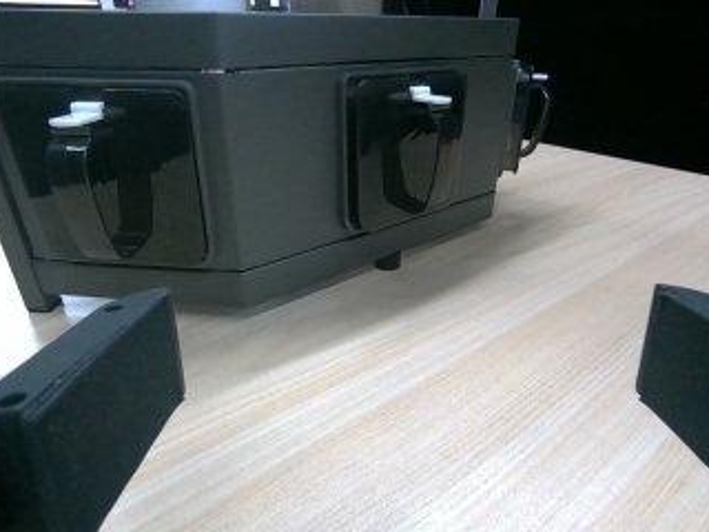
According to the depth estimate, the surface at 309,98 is 17 cm from the camera.
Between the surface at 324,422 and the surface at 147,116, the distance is 11 cm.
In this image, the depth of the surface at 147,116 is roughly 15 cm.
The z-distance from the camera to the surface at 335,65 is 17 cm.
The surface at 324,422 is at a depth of 14 cm.
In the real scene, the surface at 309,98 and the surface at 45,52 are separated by 8 cm, point to point.
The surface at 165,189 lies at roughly 16 cm from the camera.
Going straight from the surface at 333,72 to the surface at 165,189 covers 7 cm.
